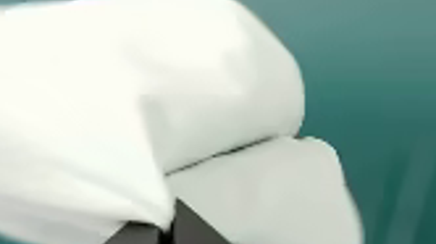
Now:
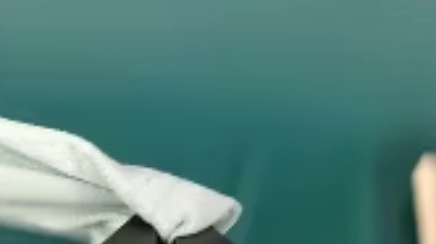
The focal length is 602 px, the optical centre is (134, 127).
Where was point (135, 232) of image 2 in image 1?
on the gripper
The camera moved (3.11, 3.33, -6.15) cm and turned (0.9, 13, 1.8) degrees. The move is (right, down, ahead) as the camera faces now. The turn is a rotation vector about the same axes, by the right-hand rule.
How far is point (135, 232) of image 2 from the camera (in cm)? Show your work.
Match in image 1: it moves with the camera, so can't triangulate
Estimated depth ~ 14.2 cm
